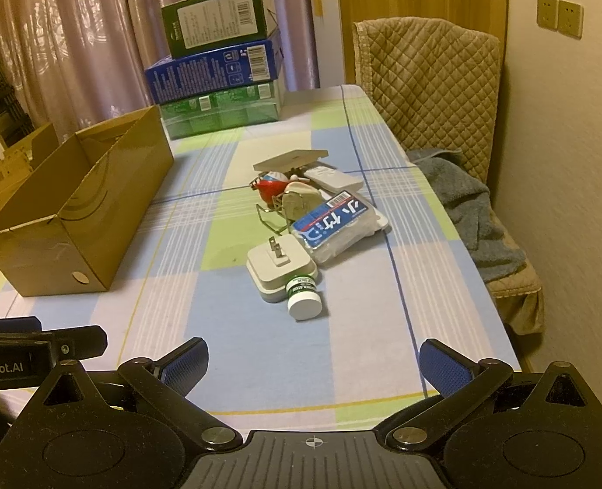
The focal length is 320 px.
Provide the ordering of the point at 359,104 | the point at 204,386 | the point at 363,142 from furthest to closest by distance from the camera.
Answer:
the point at 359,104 > the point at 363,142 > the point at 204,386

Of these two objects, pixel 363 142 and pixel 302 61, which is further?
pixel 302 61

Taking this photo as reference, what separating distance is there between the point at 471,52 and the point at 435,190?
41.4 cm

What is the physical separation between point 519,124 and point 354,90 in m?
0.502

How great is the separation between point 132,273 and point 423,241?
1.216 feet

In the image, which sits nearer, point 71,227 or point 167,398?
point 167,398

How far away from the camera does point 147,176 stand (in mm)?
504

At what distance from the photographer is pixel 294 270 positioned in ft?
1.054

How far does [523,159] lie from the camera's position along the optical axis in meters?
0.779

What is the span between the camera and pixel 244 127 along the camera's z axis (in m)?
0.687

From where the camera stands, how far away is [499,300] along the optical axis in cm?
70.8

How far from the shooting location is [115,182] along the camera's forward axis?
0.407 metres

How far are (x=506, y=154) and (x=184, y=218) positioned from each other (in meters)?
0.944

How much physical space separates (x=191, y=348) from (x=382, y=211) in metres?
0.346

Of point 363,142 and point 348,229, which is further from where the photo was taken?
point 363,142

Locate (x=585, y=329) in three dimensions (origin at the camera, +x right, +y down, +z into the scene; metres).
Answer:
(0.712, 0.202, 0.566)

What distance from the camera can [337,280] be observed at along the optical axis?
0.341 meters

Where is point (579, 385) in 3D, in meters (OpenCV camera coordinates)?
(0.072, 0.036, 0.056)

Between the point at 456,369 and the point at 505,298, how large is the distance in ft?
2.502

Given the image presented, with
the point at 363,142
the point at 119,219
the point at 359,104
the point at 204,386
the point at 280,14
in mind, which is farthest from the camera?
the point at 280,14

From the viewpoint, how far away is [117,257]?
40.6 cm

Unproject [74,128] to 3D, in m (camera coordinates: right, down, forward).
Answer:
(-1.391, -0.728, 1.566)

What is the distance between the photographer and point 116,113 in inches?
61.60
